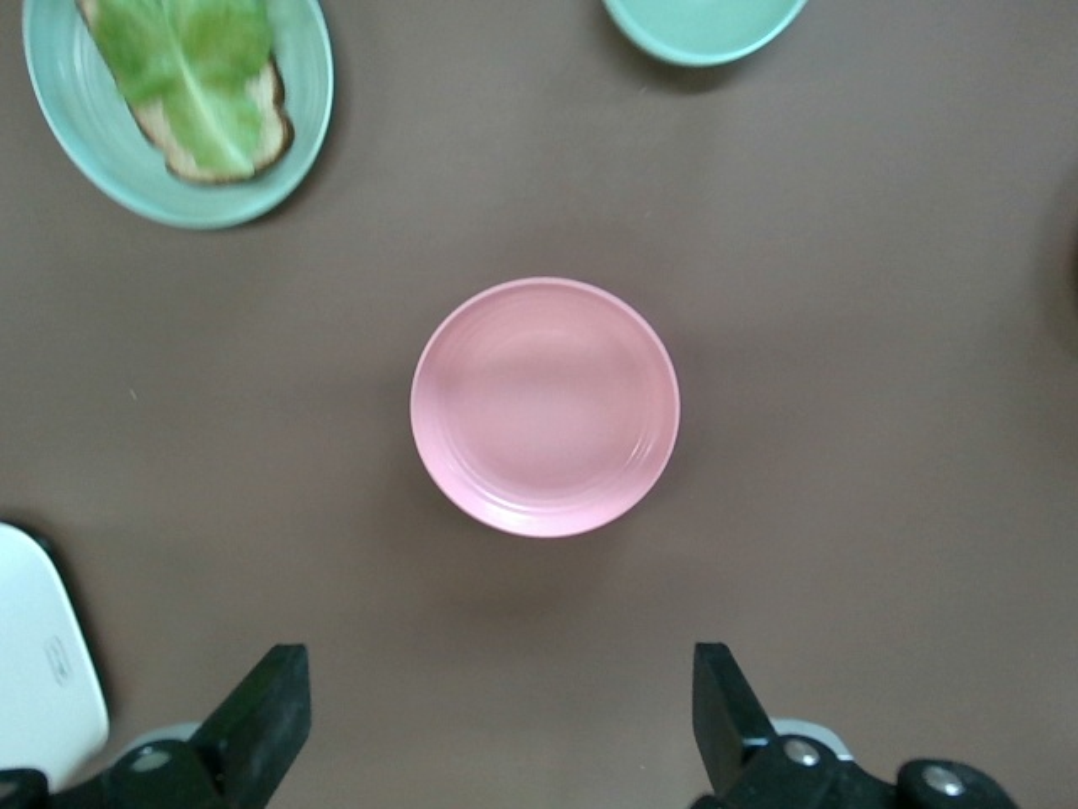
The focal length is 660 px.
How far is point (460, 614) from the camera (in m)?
0.552
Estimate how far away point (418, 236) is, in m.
0.473
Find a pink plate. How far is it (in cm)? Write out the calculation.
Position in the image: (548, 408)
Endpoints: (411, 407), (677, 407)
Apparent size = 677 − 411 = 266 px
Actual size ≈ 19.5 cm
Depth = focal length × actual size / apparent size = 660 × 19.5 / 266 = 48.4 cm
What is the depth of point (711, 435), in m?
0.508
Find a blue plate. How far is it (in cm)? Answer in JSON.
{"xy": [91, 122], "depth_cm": 44.9}
